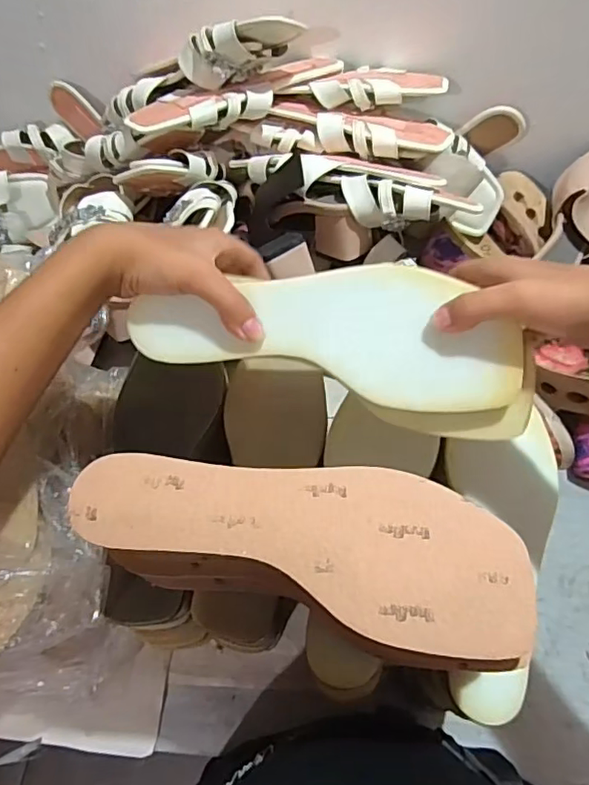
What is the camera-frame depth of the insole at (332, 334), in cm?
34.0
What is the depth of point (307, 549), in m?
0.29
